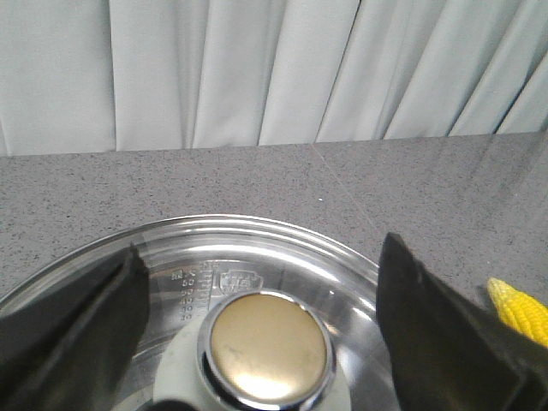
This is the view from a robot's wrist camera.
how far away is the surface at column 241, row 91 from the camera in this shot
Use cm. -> 53.4 cm
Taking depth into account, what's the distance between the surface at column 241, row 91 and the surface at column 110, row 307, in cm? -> 47.1 cm
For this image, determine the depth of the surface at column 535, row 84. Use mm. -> 723 mm
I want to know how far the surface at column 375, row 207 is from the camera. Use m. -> 0.532 m
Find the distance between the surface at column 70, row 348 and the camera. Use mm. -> 72 mm
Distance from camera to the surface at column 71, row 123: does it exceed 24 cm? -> yes
